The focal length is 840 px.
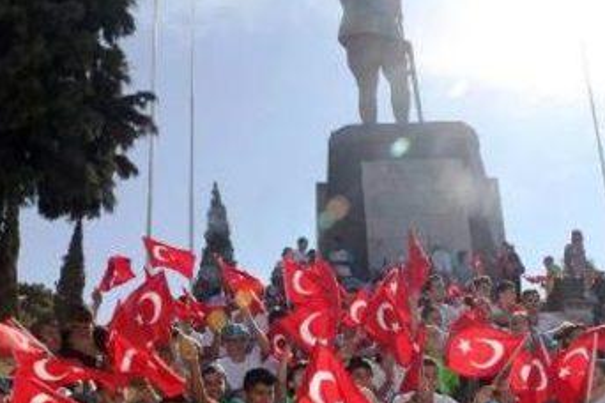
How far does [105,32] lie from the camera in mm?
19088

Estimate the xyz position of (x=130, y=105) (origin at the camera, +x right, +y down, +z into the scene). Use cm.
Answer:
(-390, -217, 1915)

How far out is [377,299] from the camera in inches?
307

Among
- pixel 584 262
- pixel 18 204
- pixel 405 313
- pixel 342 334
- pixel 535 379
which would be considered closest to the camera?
pixel 535 379

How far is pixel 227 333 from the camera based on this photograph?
9.13 metres

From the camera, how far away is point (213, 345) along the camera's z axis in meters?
10.9

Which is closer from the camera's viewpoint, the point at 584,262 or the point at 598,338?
the point at 598,338

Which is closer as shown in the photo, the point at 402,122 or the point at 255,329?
the point at 255,329

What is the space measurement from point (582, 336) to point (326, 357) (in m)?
2.32

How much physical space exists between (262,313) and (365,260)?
11681 millimetres

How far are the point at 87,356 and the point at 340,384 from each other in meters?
3.04

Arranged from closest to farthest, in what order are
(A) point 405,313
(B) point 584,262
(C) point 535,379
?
(C) point 535,379, (A) point 405,313, (B) point 584,262

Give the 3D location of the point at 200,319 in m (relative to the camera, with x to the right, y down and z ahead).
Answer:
(-1.44, 1.67, 11.84)

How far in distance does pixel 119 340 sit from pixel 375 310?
8.67 ft

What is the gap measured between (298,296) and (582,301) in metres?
13.0

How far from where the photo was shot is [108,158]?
18522 mm

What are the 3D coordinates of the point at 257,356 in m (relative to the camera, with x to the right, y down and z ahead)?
(-0.51, 1.76, 9.49)

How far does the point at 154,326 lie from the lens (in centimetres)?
726

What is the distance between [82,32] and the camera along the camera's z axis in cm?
1712

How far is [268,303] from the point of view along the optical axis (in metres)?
16.9

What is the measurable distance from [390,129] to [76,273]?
10363 mm

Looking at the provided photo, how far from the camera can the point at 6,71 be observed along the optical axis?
618 inches

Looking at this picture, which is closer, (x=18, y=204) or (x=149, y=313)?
(x=149, y=313)
